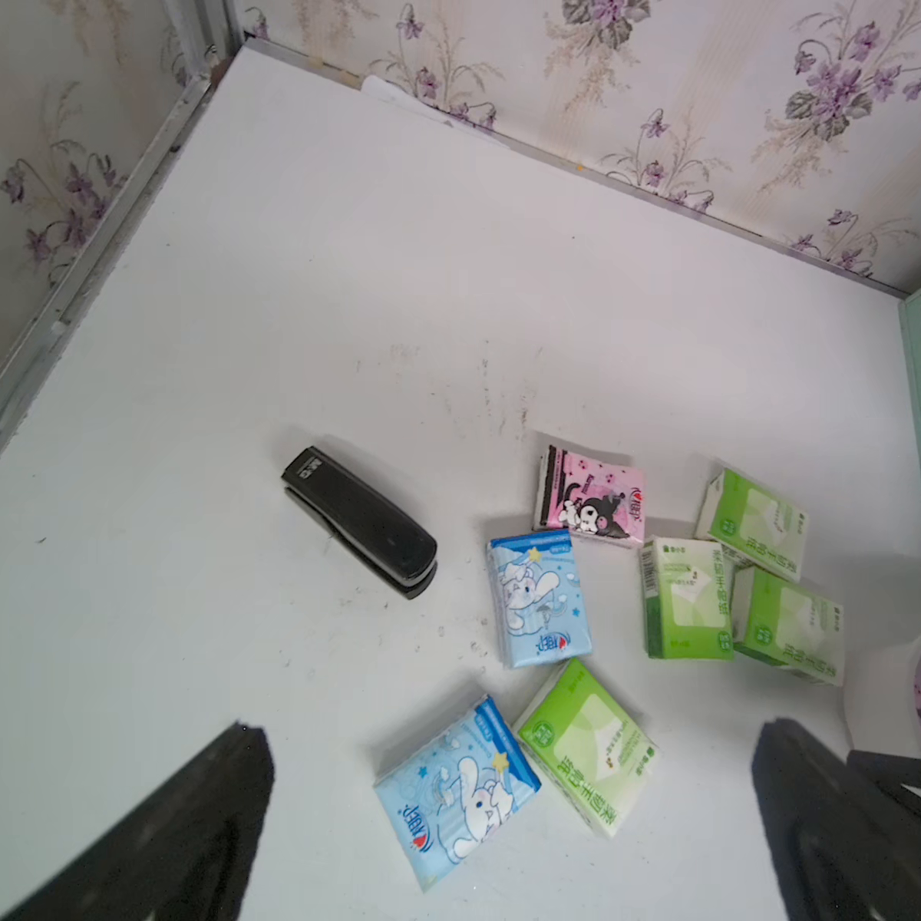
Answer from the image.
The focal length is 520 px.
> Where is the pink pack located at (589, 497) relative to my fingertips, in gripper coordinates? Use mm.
49mm to the right / 95mm down / 237mm forward
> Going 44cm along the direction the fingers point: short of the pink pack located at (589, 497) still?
no
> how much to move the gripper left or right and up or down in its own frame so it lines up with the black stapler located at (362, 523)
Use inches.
3.4in to the left / 3.1in down
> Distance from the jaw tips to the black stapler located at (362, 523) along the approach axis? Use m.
0.183m
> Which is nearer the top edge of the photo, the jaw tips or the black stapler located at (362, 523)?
the black stapler located at (362, 523)
